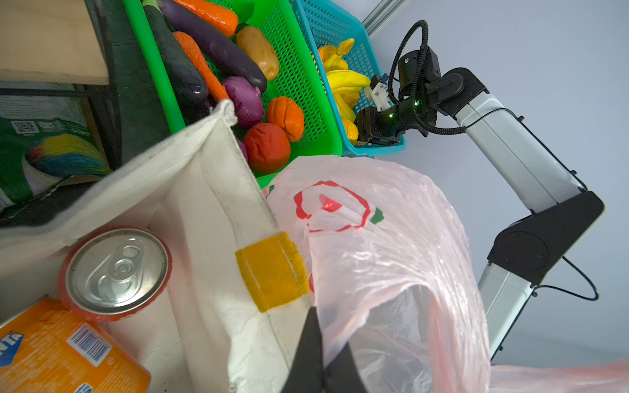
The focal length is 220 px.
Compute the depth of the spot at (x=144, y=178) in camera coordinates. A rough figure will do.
Somewhere near 4 in.
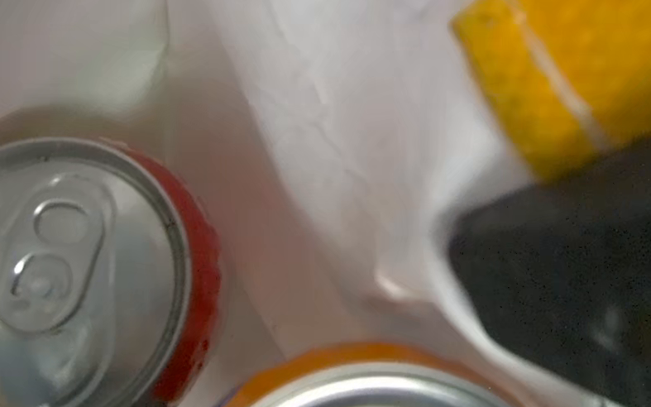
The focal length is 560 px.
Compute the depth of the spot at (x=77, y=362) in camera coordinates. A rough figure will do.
Somewhere near 4 in.
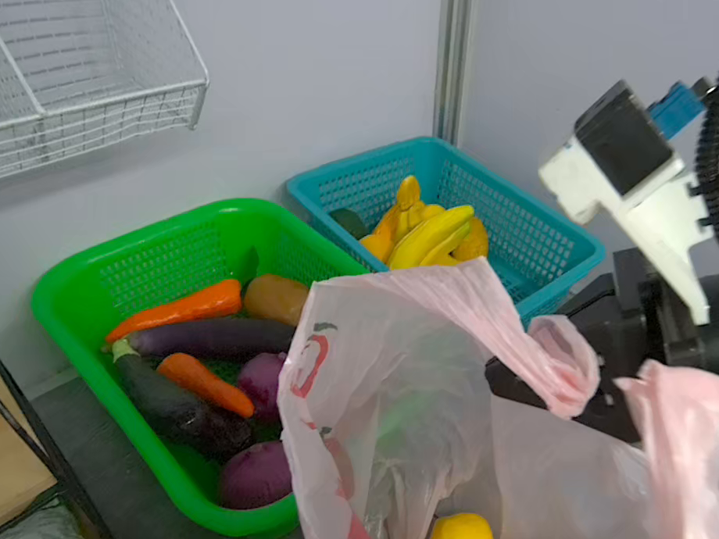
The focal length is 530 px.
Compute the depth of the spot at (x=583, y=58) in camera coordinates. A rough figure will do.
Somewhere near 26 in.
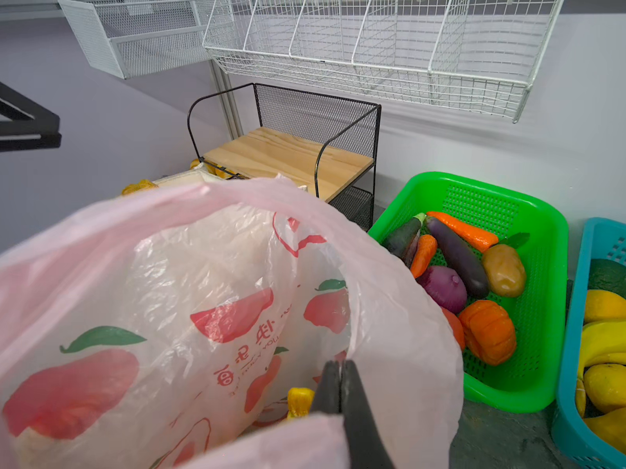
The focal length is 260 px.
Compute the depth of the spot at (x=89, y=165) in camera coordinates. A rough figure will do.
Somewhere near 25 in.
